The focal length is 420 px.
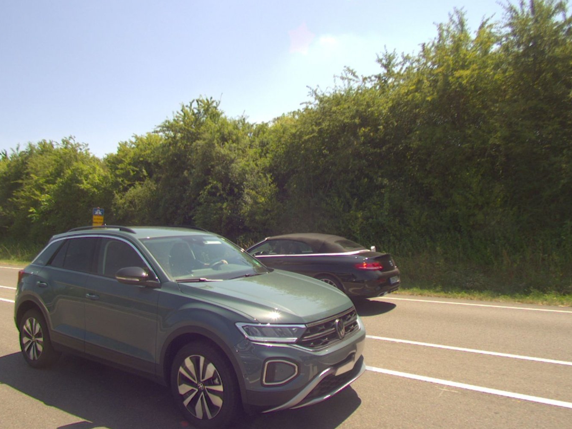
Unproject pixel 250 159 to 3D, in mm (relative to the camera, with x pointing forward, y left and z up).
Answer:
(17798, 1531, 2223)

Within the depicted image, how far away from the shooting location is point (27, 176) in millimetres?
32487

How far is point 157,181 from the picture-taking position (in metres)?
23.4

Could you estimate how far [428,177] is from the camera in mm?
15195

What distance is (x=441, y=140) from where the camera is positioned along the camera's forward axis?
13.8 meters

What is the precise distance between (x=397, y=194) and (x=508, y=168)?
11.5 ft

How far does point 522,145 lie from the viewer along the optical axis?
1272 cm

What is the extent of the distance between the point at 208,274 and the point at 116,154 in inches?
816

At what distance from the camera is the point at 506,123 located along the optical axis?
42.0 ft

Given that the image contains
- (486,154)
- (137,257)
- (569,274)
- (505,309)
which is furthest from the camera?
(486,154)

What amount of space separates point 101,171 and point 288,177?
14.3m

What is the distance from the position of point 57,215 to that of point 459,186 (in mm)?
23421

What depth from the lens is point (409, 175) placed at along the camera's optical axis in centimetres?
1513

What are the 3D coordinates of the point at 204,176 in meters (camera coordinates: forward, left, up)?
(18.26, 3.56, 1.60)

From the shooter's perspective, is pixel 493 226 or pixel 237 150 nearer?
pixel 493 226

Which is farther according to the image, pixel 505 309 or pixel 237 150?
pixel 237 150

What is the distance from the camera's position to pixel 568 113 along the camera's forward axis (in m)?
13.1

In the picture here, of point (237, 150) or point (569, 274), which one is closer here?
point (569, 274)

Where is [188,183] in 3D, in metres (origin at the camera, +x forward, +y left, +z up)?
(20.09, 4.71, 1.46)

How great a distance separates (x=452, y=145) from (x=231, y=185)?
8676 mm

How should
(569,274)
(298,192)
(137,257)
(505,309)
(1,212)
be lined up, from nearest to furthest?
(137,257) → (505,309) → (569,274) → (298,192) → (1,212)

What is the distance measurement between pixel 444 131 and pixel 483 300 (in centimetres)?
622

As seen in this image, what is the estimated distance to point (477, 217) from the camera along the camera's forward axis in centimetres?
1290
